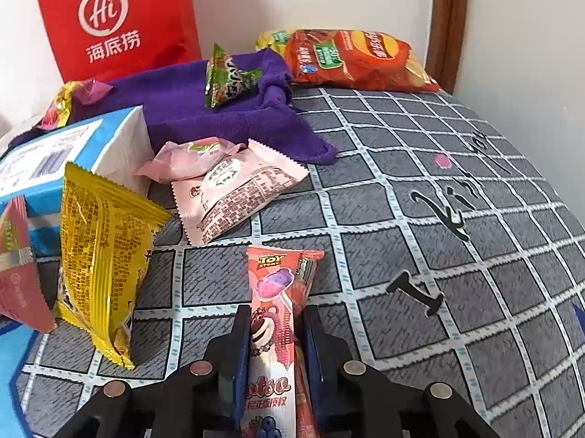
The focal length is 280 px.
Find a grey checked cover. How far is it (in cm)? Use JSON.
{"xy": [427, 193], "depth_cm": 17.3}
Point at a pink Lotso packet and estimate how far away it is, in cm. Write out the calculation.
Pixel: (216, 201)
Edge pixels: (180, 217), (288, 158)
Apparent size = sqrt((288 - 180)^2 + (217 - 158)^2) = 123 px
Physical size: about 7.4 cm
Depth = focal length * physical size / apparent size = 280 * 7.4 / 123 = 16.8 cm
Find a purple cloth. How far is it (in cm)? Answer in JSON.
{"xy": [170, 93], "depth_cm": 31.2}
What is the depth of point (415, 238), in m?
0.148
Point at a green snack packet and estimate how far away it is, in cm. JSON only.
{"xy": [227, 82], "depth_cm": 25.7}
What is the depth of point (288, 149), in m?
0.197
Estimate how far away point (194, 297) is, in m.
0.134
